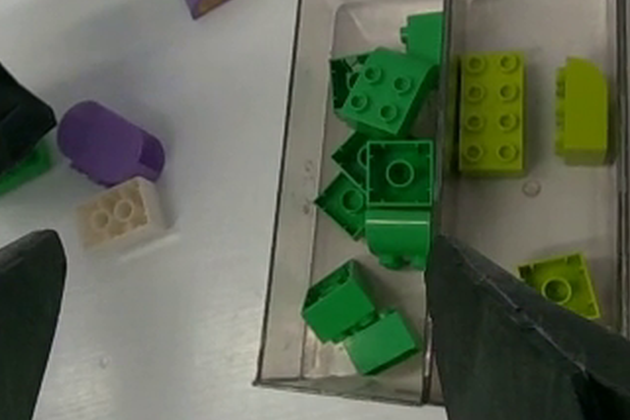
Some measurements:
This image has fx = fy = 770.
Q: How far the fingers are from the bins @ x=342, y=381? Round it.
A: Measured from the fingertips, the bins @ x=342, y=381 is 10 inches away.
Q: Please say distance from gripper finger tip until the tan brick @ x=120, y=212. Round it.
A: The gap between the jaw tips and the tan brick @ x=120, y=212 is about 13 inches.
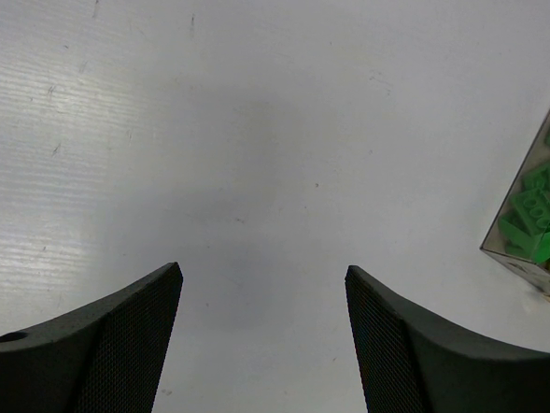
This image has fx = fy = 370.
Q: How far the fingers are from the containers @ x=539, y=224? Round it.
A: Measured from the fingertips, the containers @ x=539, y=224 is 14 inches away.
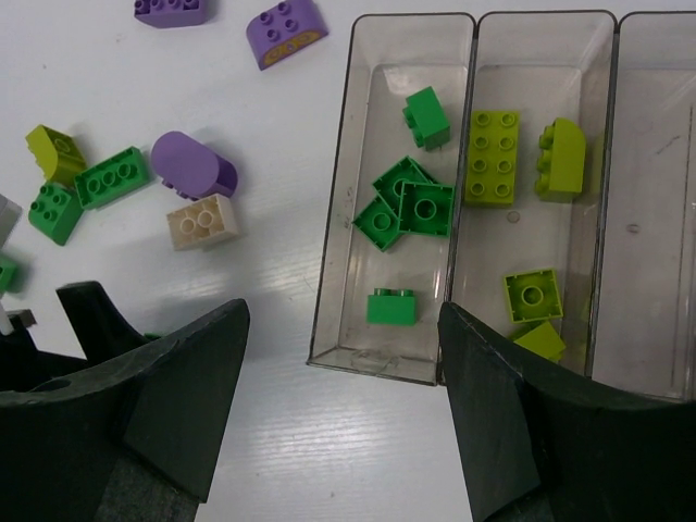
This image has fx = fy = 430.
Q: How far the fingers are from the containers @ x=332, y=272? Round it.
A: Measured from the fingertips, the containers @ x=332, y=272 is 6 inches away.
